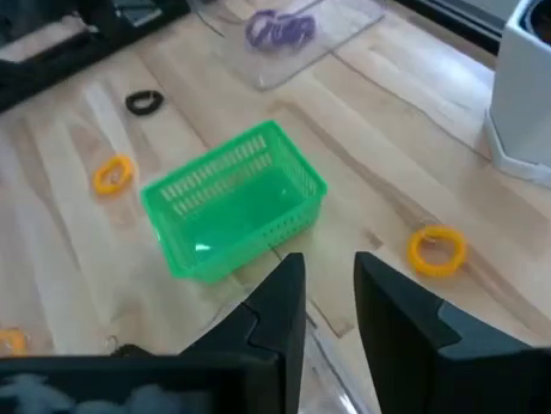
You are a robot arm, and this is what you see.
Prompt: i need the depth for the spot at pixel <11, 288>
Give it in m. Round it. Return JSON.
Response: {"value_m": 0.43}

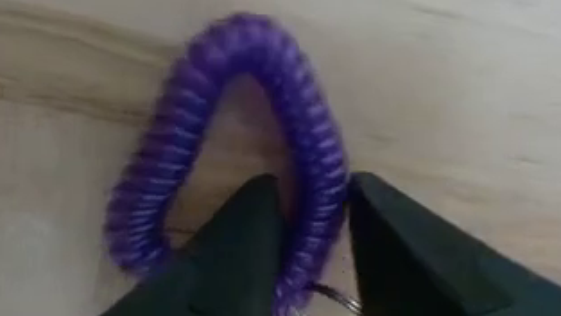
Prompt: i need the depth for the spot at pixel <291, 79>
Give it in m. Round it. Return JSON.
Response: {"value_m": 0.09}

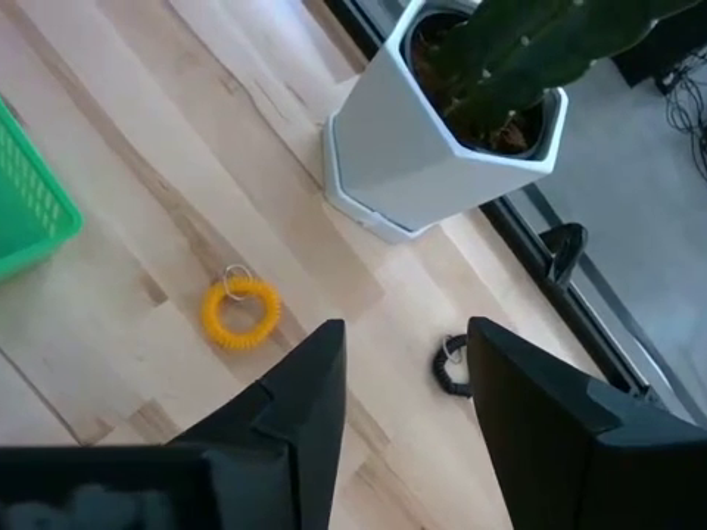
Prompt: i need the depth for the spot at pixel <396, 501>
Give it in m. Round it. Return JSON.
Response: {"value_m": 0.34}

